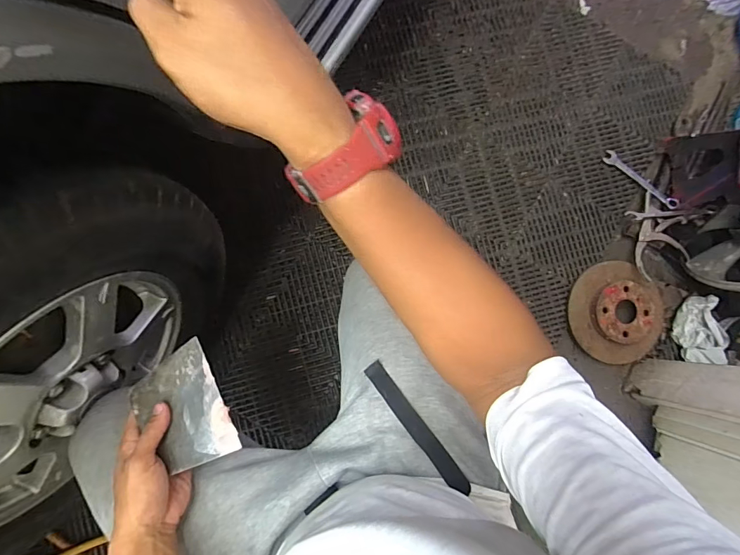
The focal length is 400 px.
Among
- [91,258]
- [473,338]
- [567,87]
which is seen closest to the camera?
[473,338]

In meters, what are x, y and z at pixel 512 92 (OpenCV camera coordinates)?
(0.338, -0.430, 0.944)

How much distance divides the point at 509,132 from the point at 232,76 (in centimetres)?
84.8

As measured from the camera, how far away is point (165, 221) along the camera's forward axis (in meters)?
0.56

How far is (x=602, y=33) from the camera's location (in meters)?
0.96

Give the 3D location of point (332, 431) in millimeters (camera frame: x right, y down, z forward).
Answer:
(-49, 212, 546)

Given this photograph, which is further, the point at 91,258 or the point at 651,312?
the point at 651,312

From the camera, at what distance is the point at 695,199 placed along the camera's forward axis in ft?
2.76

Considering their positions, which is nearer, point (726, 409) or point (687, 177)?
point (726, 409)

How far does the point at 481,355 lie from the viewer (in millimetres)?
285

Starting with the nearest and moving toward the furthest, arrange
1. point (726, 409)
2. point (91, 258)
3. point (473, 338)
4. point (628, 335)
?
1. point (473, 338)
2. point (91, 258)
3. point (726, 409)
4. point (628, 335)

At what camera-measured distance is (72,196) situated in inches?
17.01

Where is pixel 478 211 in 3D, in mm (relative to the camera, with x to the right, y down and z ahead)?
(251, -147, 907)

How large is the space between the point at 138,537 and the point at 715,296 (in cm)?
108.7

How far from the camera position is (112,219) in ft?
1.56

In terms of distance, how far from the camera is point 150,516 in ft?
1.41

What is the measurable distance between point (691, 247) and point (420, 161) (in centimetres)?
65.6

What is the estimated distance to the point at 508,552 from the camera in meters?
0.28

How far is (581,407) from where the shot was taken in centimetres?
25.8

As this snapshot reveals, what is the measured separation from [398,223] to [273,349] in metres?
0.69

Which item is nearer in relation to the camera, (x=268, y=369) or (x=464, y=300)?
(x=464, y=300)

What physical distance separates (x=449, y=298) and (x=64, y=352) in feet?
1.64

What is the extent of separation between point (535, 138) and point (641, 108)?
0.27m
